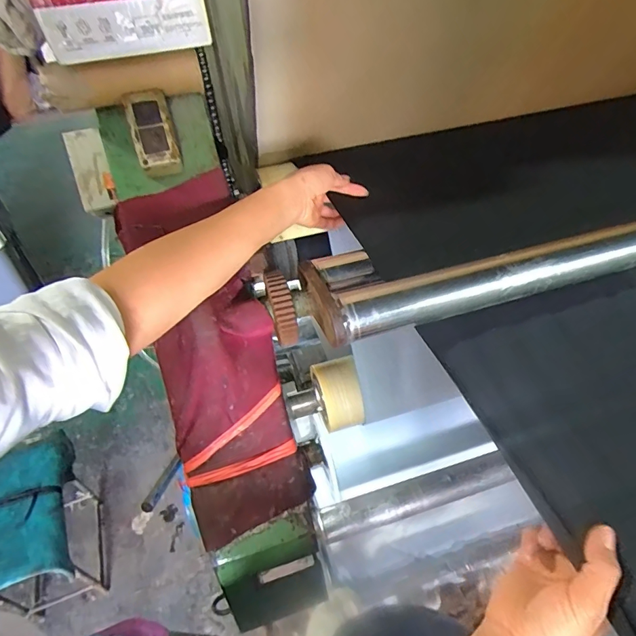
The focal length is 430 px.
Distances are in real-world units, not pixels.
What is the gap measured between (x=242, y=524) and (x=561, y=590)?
1.017 ft

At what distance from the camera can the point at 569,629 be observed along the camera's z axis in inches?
11.92

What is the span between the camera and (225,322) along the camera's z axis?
1.445 feet

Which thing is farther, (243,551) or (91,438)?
(91,438)

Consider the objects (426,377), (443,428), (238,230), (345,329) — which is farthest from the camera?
(443,428)

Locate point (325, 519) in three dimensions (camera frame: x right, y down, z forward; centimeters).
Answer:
(1.4, 36.8, 79.1)

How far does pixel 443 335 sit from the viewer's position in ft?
1.459

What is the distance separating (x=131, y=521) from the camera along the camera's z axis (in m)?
1.436

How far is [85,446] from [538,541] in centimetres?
172.9

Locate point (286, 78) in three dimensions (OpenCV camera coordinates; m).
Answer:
(-0.046, -0.349, 0.628)

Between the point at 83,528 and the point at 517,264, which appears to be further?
the point at 83,528

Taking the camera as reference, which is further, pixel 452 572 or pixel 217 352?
pixel 452 572

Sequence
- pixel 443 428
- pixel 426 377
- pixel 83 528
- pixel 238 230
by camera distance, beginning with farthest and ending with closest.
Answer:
pixel 83 528, pixel 443 428, pixel 426 377, pixel 238 230

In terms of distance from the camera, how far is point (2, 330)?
278 millimetres

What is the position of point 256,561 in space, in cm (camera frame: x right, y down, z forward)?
(-6.9, 27.6, 48.9)

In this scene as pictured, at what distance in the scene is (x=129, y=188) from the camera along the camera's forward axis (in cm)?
48.2

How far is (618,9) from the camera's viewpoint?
2.291 ft

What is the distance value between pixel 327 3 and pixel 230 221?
346 millimetres

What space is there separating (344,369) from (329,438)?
8.11 inches

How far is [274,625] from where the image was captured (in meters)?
1.174

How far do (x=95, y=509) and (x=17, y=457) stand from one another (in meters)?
0.371

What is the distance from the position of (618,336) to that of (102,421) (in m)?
1.847

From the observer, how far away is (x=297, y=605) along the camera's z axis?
1.764ft
